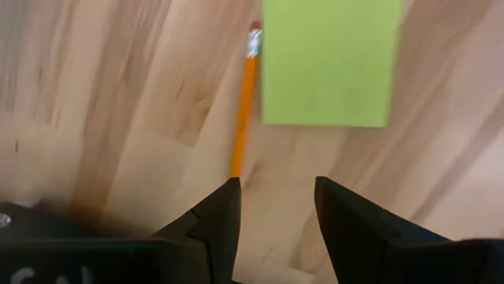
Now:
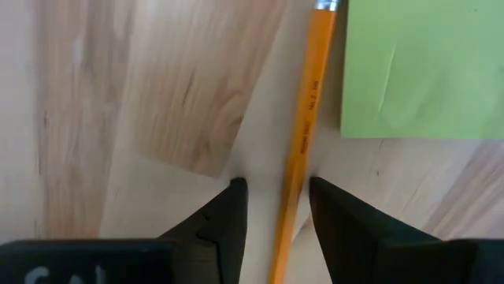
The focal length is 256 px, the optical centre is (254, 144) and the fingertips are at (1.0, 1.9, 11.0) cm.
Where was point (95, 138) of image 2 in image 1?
[122, 118]
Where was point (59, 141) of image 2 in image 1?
[100, 118]
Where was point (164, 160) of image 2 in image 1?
[161, 134]
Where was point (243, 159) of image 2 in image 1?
[208, 136]
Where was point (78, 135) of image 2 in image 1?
[112, 115]
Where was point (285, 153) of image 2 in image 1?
[232, 132]
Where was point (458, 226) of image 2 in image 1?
[349, 181]
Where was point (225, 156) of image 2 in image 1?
[198, 131]
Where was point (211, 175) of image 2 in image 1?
[189, 144]
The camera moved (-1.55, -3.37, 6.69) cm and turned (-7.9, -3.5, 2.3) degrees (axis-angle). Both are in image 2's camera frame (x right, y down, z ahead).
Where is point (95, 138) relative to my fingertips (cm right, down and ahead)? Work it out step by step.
Same point in image 1: (122, 118)
Lens distortion: small
With the camera's turn undone = (122, 118) rotated by (7.9, 3.5, -2.3) degrees = (137, 88)
Shift in y = 88 - 138 = -50 px
Pixels from centre = 88 - 144 = -56 px
Depth = (focal length * move down - pixels from centre * move ahead) / shift = (256 * (-3.37) - (-56) * 6.69) / (-50) = (-862.72 - (-374.64)) / (-50) = -488.08 / (-50) = 9.8 cm
Right of the camera = (x - centre x) * depth / focal length = (95 - 254) * 9.8 / 256 = -6.1 cm
Down from the camera = (y - centre y) * depth / focal length = (138 - 144) * 9.8 / 256 = -0.2 cm
Offset = (right, down, depth) - fingertips = (-6.1, -0.2, 9.8) - (1.0, 1.9, 11.0) = (-7.1, -2.1, -1.2) cm
Would closing now pinch that exact spot? no
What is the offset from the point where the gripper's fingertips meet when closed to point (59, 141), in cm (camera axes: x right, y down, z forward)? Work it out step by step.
Same point in image 1: (100, 118)
Lens distortion: small
With the camera's turn undone = (100, 118) rotated by (7.9, 3.5, -2.3) degrees = (116, 89)
Shift in x = 116 - 59 = 57 px
Pixels from centre = 116 - 254 = -138 px
Depth = (focal length * move right - pixels from centre * move ahead) / shift = (256 * (-1.55) - (-138) * 6.69) / 57 = (-396.8 - (-923.22)) / 57 = 526.42 / 57 = 9.2 cm
Right of the camera = (x - centre x) * depth / focal length = (59 - 254) * 9.2 / 256 = -7.0 cm
Down from the camera = (y - centre y) * depth / focal length = (141 - 144) * 9.2 / 256 = -0.1 cm
Offset = (right, down, depth) - fingertips = (-7.0, -0.1, 9.2) - (1.0, 1.9, 11.0) = (-8.0, -2.0, -1.8) cm
Would closing now pinch that exact spot? no
